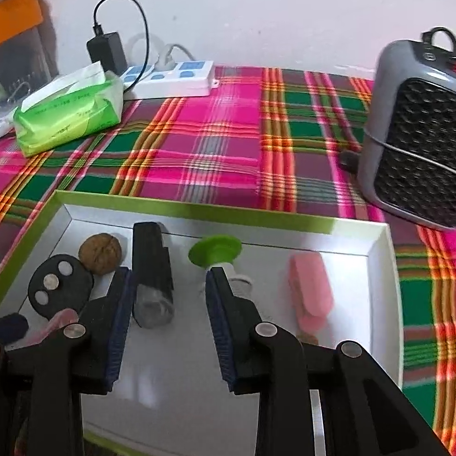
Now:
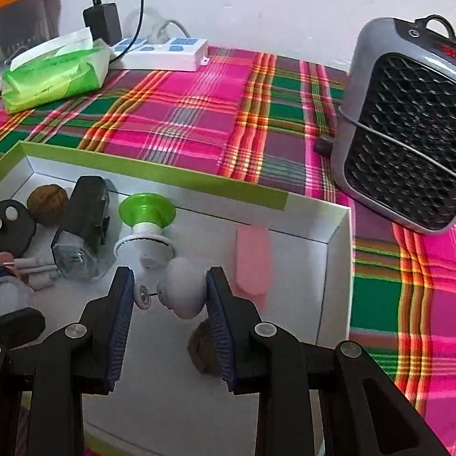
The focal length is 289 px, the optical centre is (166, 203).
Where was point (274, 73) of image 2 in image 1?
[284, 89]
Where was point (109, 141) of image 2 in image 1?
[144, 179]
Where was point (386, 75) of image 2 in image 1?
[407, 99]
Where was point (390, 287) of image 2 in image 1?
[422, 285]
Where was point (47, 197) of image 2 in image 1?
[101, 249]
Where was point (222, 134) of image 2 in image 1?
[253, 161]
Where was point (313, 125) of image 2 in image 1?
[333, 140]
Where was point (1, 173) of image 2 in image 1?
[41, 225]
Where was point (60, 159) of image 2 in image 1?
[100, 205]
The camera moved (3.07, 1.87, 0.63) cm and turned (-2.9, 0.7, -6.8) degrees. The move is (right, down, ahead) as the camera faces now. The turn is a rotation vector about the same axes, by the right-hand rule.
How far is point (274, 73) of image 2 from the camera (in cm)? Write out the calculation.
Same point in image 1: (284, 89)
Lens distortion: too large to triangulate
Depth by eye ≈ 33.1 cm
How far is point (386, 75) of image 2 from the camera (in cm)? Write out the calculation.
Same point in image 1: (407, 99)
Lens distortion: too large to triangulate
Depth by eye ≈ 11.1 cm
